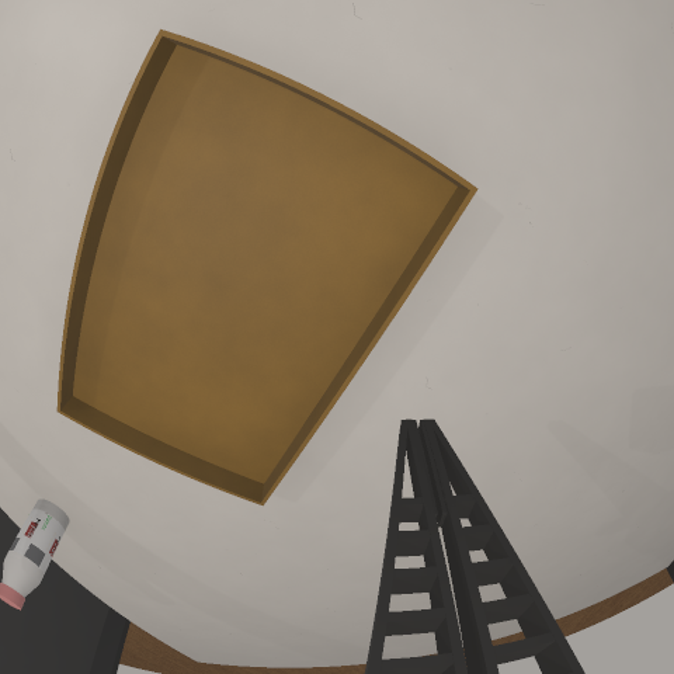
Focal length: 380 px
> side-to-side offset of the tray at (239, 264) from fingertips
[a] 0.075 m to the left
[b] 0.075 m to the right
[a] 0.075 m to the left
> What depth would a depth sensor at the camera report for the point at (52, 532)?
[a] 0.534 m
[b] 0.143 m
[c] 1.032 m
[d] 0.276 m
[d] 0.276 m
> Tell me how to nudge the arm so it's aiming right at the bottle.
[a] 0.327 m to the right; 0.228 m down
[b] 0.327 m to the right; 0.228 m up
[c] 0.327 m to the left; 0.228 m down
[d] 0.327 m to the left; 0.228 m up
[c] 0.327 m to the left; 0.228 m down
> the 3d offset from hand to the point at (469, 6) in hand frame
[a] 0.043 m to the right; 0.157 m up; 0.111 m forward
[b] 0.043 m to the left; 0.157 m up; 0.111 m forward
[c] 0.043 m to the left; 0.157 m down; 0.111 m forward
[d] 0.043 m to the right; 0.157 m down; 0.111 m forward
[a] 0.043 m to the right; 0.157 m up; 0.111 m forward
